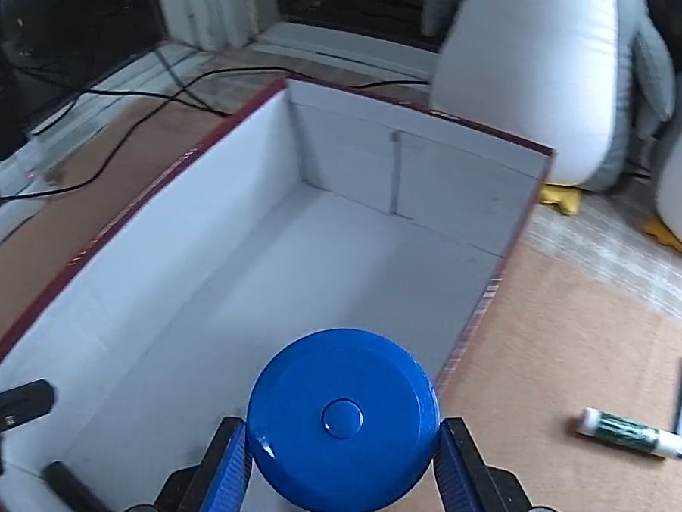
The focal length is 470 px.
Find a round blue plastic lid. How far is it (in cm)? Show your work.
Location: (344, 413)
Opposite edges: (248, 408), (436, 435)
Apparent size = sqrt((436 - 248)^2 + (435 - 408)^2) = 190 px
Real size ≈ 4.7 cm
Depth = focal length * real size / apparent size = 470 * 4.7 / 190 = 11.6 cm
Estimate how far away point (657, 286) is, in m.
0.31
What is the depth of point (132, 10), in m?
0.47
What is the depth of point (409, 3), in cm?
62.9
